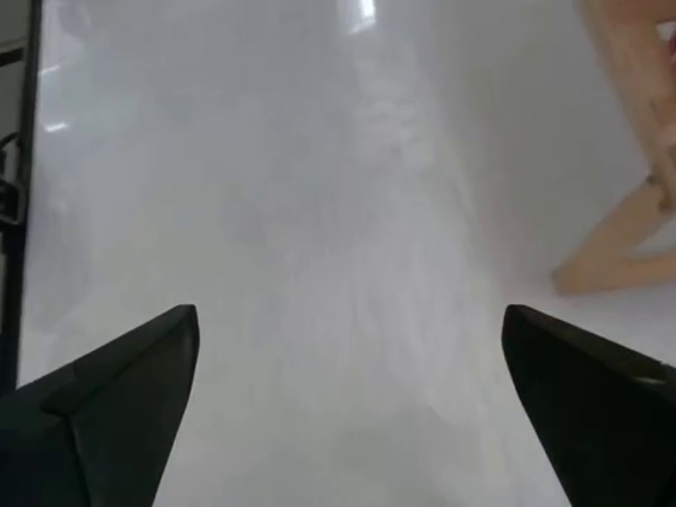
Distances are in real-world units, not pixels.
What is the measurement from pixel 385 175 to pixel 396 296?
0.107m

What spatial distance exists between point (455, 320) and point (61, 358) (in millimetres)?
328

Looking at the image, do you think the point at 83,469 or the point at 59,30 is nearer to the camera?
the point at 83,469

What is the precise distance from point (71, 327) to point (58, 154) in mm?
192

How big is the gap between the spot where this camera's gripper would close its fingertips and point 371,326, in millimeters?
249

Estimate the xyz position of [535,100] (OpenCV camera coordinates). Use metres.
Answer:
(0.169, -0.131, 0.404)

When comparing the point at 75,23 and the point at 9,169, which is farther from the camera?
the point at 75,23

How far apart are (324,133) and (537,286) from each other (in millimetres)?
221

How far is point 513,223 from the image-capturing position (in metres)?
0.368

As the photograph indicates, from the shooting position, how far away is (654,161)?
0.669 feet

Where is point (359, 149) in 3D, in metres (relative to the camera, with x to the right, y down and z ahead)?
(0.019, -0.092, 0.411)

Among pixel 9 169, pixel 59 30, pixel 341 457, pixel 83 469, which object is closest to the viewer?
pixel 83 469

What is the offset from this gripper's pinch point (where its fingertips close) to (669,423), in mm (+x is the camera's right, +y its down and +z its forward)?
(43, 5, -42)

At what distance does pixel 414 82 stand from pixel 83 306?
0.361 metres

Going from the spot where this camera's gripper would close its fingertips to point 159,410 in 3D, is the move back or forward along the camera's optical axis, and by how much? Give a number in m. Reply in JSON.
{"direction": "back", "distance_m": 0.027}

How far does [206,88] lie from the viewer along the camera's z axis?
1.519 ft

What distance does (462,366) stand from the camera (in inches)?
13.21

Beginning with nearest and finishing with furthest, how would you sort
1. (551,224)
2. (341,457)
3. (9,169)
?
(341,457)
(551,224)
(9,169)

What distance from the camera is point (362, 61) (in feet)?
1.462

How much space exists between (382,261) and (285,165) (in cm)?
12.7

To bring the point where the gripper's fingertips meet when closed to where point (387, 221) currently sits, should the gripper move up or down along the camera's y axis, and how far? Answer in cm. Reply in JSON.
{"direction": "up", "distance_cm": 4.5}

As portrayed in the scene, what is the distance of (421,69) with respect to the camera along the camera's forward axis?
1.418ft

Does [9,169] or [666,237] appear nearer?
[666,237]

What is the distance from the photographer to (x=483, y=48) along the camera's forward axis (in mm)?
431

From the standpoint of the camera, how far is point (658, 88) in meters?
0.202

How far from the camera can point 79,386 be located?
0.209 feet

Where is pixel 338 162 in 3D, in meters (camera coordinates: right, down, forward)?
(0.000, -0.080, 0.409)
